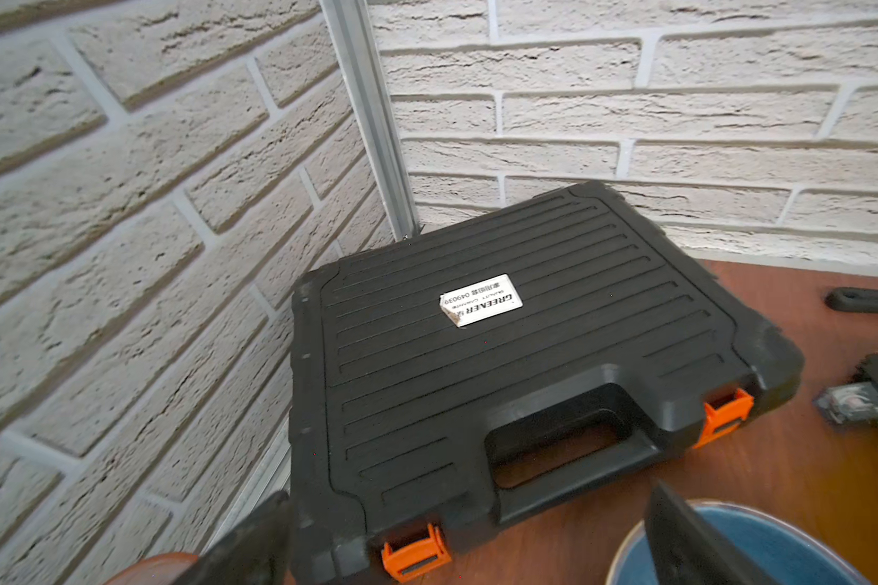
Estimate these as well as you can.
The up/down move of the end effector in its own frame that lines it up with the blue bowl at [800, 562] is 12 cm down.
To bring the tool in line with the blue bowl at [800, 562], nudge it right.
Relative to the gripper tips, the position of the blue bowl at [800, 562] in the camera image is lower.
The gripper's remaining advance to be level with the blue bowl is 5 cm.
